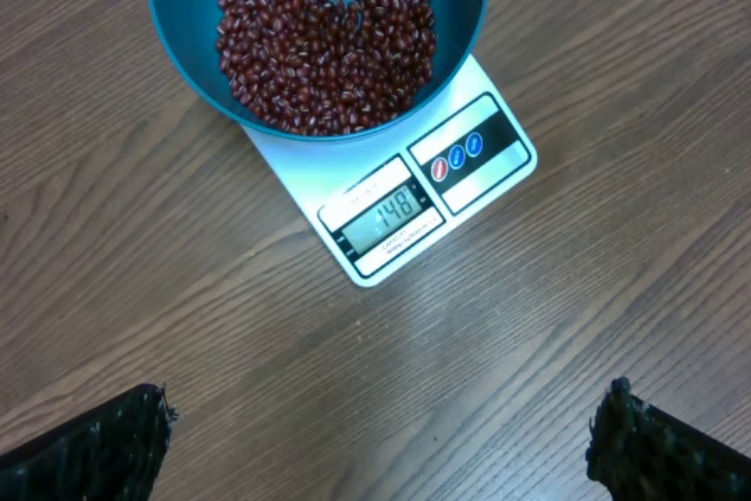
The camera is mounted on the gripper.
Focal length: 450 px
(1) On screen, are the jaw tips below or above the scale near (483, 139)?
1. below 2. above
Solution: 1
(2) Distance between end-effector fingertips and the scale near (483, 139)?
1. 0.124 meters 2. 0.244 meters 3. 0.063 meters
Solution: 2
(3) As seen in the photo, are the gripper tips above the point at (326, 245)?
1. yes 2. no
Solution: 2
